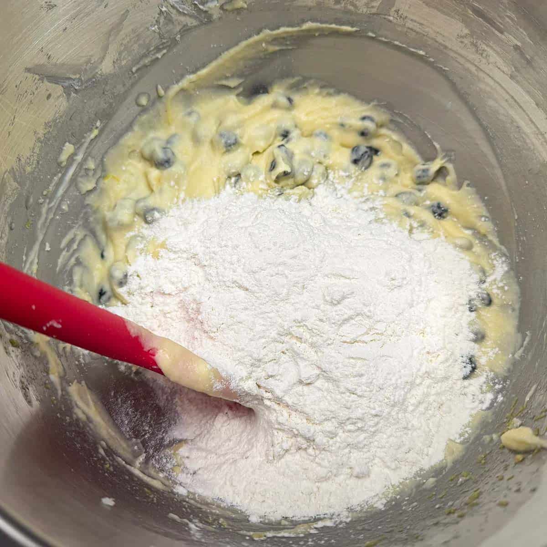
- Estimate the physical length of the blueberry at pixel (281, 162) from the picture.
- That's around 0.014 meters.
- Estimate depth: the blueberry at pixel (281, 162).
- Close to 0.268 meters.
